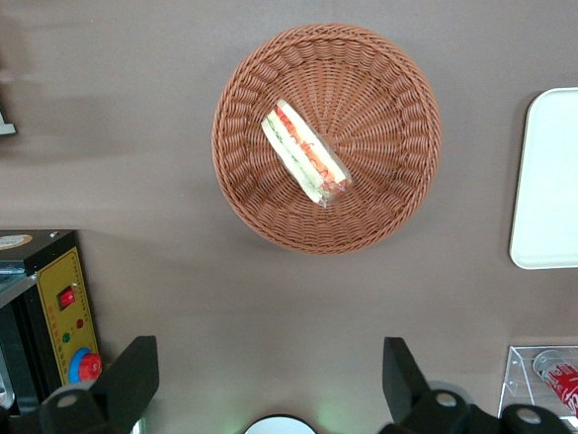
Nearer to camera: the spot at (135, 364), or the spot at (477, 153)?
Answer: Of the spot at (477, 153) and the spot at (135, 364), the one nearer the lens is the spot at (135, 364).
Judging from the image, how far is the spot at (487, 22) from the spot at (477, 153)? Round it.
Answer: Going straight from the spot at (487, 22) to the spot at (477, 153) covers 0.17 m.
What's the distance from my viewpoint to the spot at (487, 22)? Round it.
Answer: The distance from the camera to the spot at (487, 22) comes out to 0.49 m.
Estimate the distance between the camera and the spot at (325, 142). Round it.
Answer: The z-distance from the camera to the spot at (325, 142) is 0.48 m.
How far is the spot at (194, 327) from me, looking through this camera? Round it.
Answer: The image puts the spot at (194, 327) at a depth of 0.65 m.
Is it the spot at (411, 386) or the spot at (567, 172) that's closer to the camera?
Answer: Checking the spot at (411, 386) against the spot at (567, 172), the one with less depth is the spot at (411, 386).
